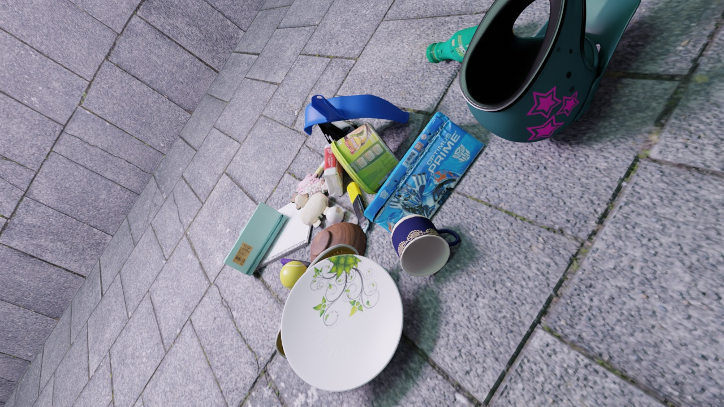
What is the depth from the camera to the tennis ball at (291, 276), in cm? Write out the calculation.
Edge pixels: (301, 262), (282, 285)
True span across the view: about 6.7 cm
Apparent span = sqrt((301 - 282)^2 + (285 - 262)^2) = 30 px
Focal length: about 520 px
Distance from the camera = focal length * true span / apparent span = 520 * 6.7 / 30 = 116.1 cm
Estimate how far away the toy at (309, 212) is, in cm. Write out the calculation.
Edge pixels: (314, 193), (314, 227)
True span across the view: about 8.2 cm
Apparent span = 227 - 193 = 34 px
Distance from the camera = focal length * true span / apparent span = 520 * 8.2 / 34 = 125.4 cm
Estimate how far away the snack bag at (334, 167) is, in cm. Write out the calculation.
Edge pixels: (330, 144), (331, 196)
True span across the view: about 12.8 cm
Apparent span = sqrt((331 - 330)^2 + (196 - 144)^2) = 52 px
Distance from the camera = focal length * true span / apparent span = 520 * 12.8 / 52 = 128.0 cm
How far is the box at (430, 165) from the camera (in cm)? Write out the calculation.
Edge pixels: (461, 128), (385, 230)
True span across the view: about 24.6 cm
Apparent span = sqrt((461 - 385)^2 + (230 - 128)^2) = 127 px
Distance from the camera = focal length * true span / apparent span = 520 * 24.6 / 127 = 100.7 cm
